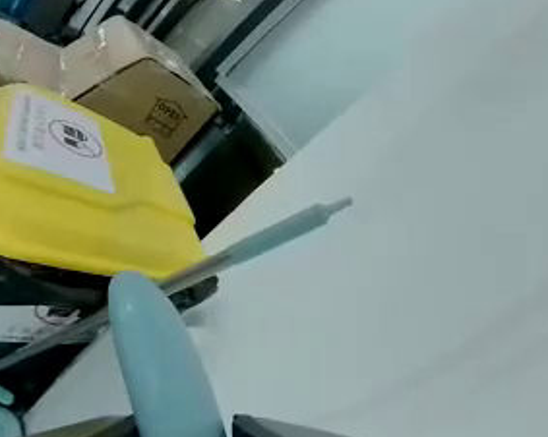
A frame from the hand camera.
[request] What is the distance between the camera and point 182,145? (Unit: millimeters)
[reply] 867 mm
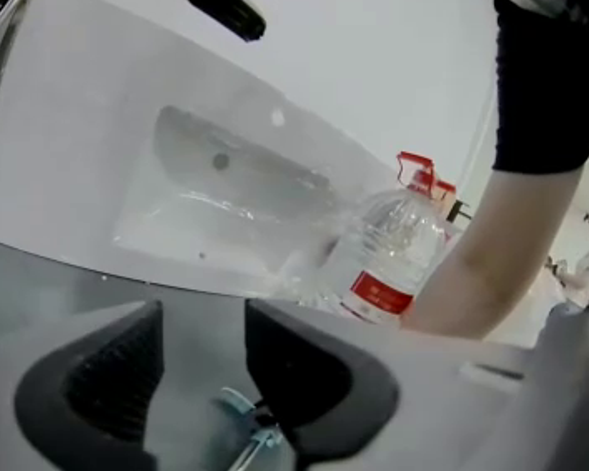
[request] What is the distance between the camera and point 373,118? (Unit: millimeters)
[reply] 919 mm
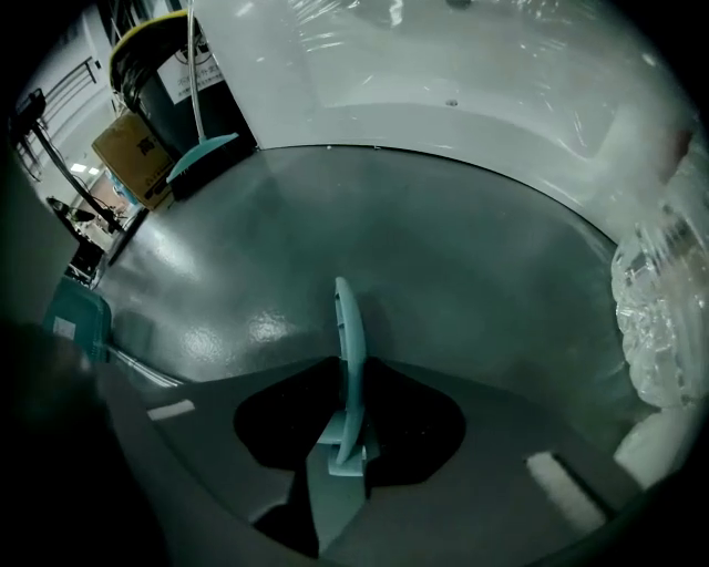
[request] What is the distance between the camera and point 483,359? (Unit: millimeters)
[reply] 100 mm
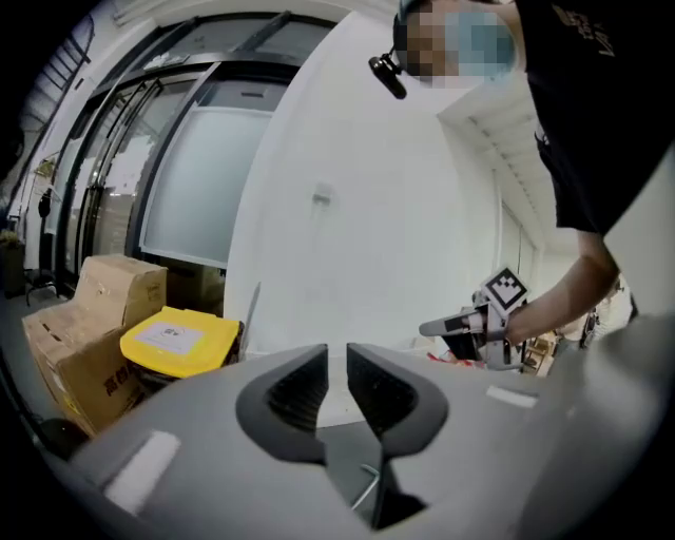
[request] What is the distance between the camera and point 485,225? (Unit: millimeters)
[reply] 1268 mm
